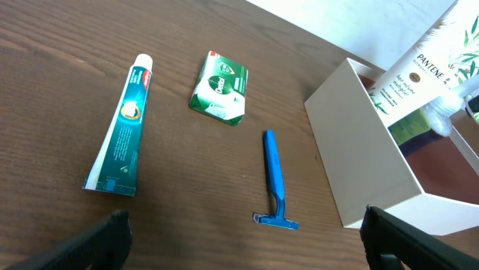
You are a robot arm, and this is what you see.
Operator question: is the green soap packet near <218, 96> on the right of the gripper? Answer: nope
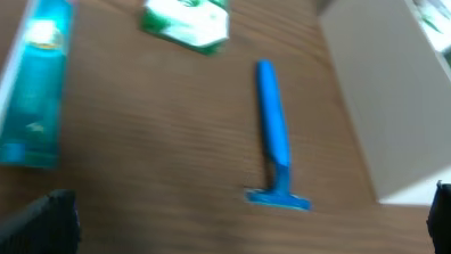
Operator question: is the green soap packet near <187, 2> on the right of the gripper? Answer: nope
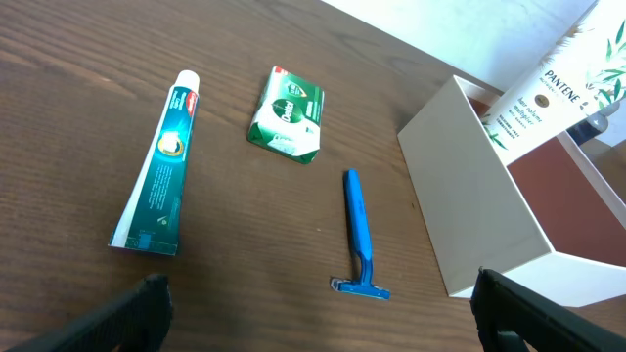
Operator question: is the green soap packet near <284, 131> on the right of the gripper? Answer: nope
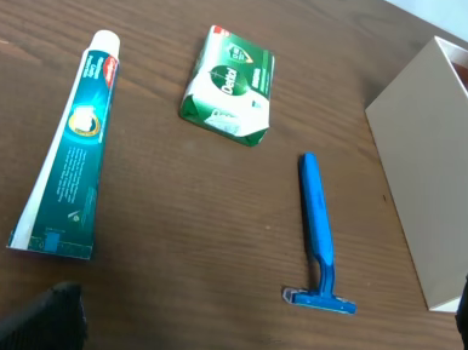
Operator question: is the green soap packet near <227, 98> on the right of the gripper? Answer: nope
